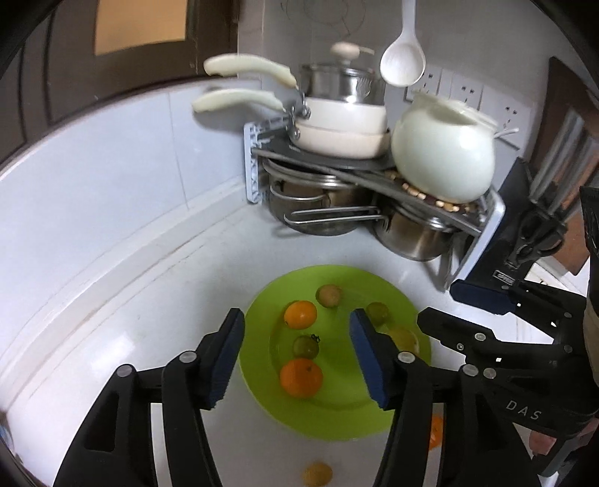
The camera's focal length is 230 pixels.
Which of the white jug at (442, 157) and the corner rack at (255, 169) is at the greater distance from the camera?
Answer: I'd go with the corner rack.
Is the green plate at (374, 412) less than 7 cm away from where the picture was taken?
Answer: no
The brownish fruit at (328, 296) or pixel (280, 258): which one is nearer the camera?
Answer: Looks like the brownish fruit at (328, 296).
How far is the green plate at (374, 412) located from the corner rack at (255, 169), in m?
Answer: Close to 0.405 m.
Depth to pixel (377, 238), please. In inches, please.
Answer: Approximately 15.6 in.
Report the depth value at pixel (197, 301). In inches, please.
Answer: Around 11.0 in.
